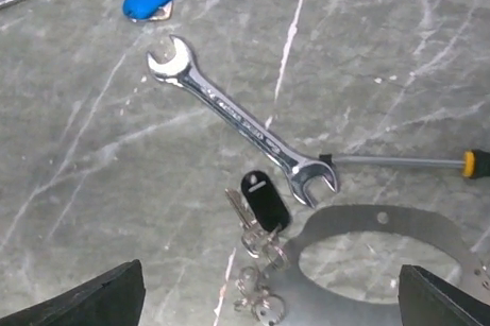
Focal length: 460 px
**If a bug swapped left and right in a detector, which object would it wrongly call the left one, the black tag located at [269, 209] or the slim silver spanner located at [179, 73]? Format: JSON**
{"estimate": "the black tag"}

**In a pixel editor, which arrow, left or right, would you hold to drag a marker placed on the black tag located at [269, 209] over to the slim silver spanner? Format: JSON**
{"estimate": "left"}

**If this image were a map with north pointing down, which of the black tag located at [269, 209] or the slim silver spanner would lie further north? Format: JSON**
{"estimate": "the black tag"}

